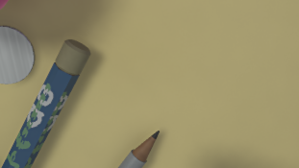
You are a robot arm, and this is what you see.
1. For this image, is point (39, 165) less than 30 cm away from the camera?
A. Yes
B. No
A.
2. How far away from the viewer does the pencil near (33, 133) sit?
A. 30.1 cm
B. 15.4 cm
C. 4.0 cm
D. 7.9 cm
B.
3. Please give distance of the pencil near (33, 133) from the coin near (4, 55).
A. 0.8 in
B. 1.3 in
B.
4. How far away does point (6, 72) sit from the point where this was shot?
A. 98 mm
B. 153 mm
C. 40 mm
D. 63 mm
B.
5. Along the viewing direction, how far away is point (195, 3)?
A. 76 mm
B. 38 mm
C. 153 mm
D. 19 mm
C.
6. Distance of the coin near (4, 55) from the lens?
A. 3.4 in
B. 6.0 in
B.
